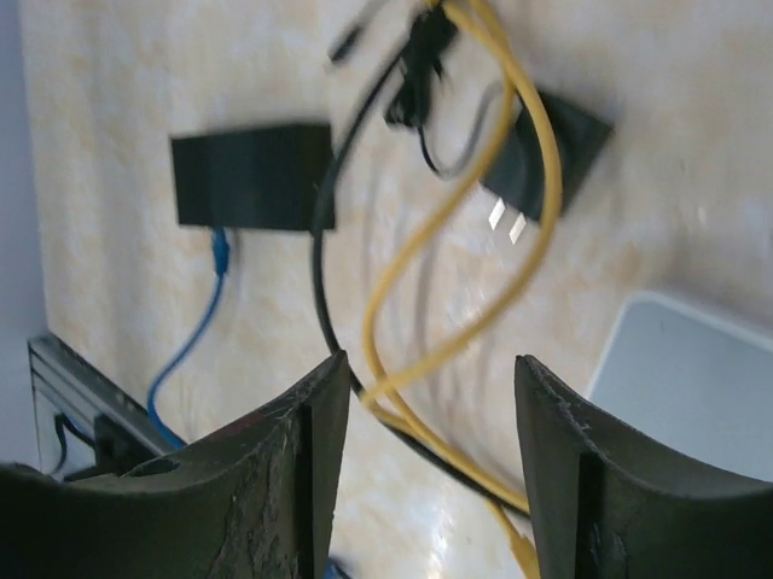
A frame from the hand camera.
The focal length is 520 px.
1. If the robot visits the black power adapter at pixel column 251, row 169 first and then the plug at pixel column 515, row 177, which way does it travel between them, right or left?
right
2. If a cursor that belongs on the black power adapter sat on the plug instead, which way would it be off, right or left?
right
